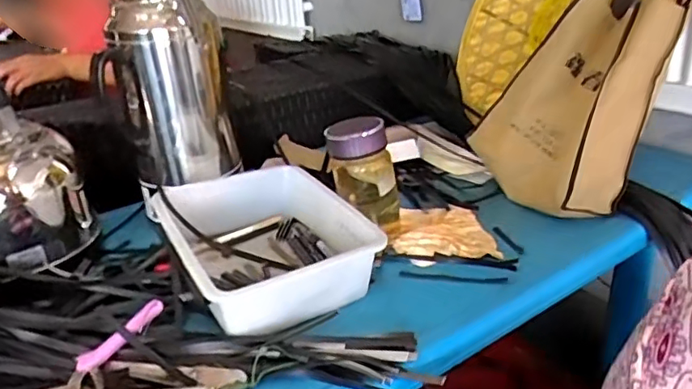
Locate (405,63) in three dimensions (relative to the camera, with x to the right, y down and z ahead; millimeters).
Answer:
(123, -271, 1183)

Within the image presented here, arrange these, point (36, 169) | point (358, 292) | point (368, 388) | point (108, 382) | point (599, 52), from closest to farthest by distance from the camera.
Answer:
point (368, 388), point (108, 382), point (358, 292), point (36, 169), point (599, 52)

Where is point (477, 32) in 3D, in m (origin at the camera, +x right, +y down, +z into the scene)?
(0.268, -0.331, 1.156)

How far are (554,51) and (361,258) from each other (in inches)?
17.44

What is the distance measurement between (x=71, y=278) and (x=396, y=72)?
711 millimetres

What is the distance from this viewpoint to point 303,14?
6.290 ft

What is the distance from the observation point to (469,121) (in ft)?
3.46

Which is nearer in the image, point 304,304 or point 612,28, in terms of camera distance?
point 304,304

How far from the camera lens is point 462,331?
0.61 m

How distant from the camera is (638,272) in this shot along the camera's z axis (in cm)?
97.7

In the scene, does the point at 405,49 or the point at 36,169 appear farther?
the point at 405,49

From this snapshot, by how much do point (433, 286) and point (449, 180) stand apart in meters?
0.29

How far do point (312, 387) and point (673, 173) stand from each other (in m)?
0.65

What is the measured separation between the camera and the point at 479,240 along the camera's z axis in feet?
2.47

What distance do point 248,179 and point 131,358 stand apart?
0.30 m

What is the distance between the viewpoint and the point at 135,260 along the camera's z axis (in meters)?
0.82

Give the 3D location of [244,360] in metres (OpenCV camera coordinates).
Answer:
(-0.099, 0.162, 0.586)

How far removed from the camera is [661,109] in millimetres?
952

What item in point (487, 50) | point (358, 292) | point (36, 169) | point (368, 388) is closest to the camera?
point (368, 388)

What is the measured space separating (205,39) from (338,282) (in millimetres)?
385

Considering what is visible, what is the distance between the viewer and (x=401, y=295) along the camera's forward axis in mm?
678

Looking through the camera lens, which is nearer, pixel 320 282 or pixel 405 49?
pixel 320 282

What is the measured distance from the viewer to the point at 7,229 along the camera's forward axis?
2.429ft
